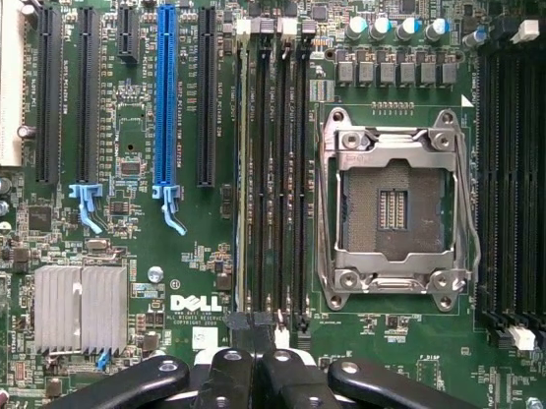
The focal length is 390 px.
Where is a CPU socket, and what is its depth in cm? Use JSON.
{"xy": [392, 190], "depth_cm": 19.6}
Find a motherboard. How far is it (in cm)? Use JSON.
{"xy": [210, 129], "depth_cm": 19.7}
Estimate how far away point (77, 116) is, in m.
0.20
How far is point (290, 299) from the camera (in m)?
0.20
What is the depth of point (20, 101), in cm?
19.9
